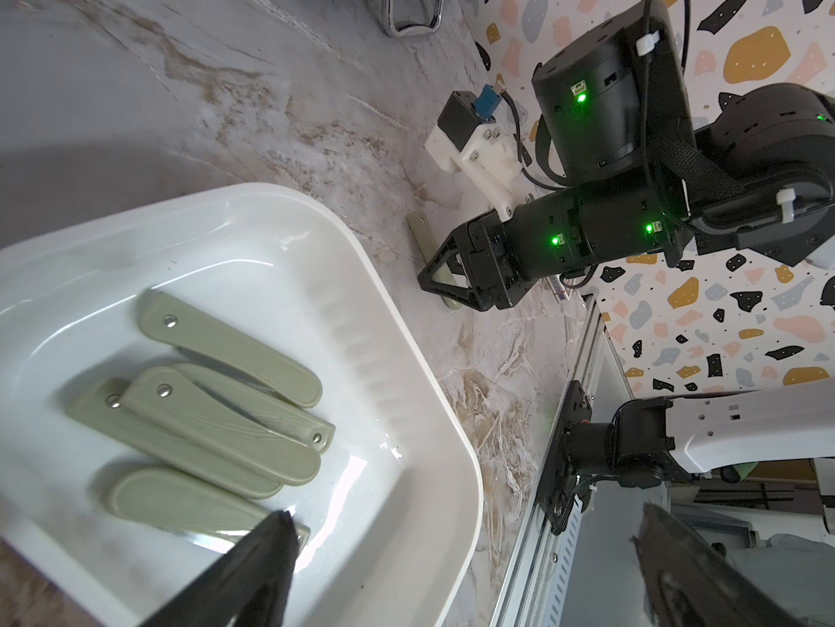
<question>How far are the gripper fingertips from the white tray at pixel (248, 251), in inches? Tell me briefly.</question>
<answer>7.9 inches away.</answer>
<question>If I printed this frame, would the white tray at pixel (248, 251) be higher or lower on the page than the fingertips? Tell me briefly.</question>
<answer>In the frame, the white tray at pixel (248, 251) appears higher than the fingertips.</answer>
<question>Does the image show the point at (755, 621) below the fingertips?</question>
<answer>Yes.</answer>
